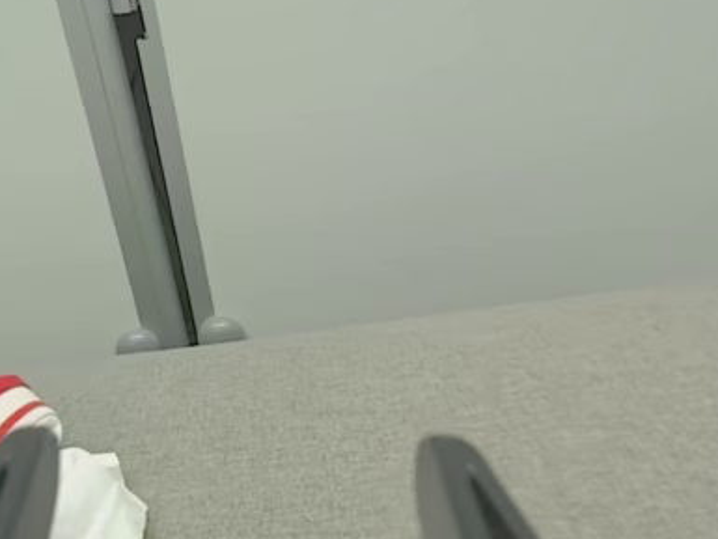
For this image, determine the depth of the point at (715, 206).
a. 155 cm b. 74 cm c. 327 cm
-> b
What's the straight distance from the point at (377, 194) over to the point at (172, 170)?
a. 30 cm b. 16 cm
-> b
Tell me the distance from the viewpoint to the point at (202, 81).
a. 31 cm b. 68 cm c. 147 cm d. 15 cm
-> b
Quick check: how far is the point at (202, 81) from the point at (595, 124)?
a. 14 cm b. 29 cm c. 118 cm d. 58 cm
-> b
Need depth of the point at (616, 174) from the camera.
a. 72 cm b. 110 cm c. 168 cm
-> a
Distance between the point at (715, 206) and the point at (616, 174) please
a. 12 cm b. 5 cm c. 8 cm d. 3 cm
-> c
